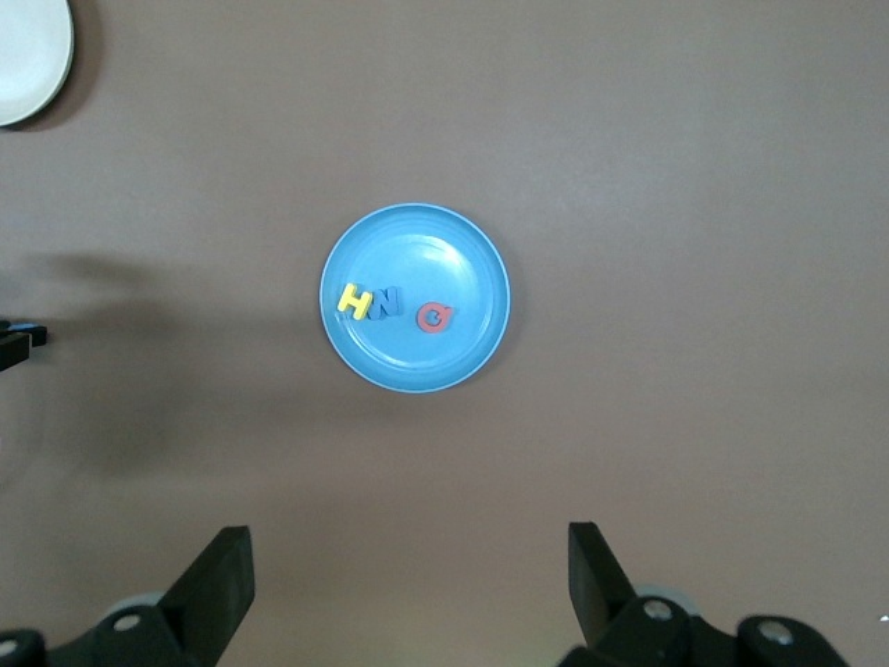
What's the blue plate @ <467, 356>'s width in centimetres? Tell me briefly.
Close to 19.9 cm.

